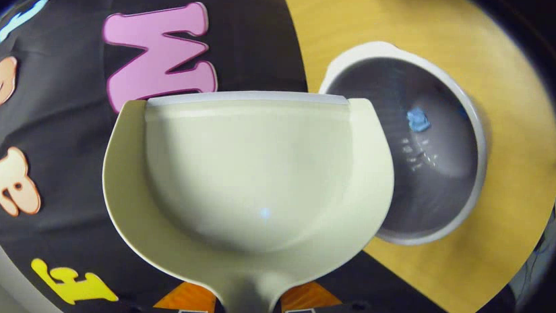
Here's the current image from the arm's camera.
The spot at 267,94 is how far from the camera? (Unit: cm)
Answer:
Somewhere near 13.7 cm.
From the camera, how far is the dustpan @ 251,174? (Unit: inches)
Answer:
Its depth is about 5.2 in.
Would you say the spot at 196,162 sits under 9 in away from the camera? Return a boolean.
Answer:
True
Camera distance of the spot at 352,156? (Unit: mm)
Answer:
142 mm or so.
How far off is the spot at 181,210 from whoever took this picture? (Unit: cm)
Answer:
12.2 cm.
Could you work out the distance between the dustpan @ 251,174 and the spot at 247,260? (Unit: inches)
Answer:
Best guess: 2.3 in.
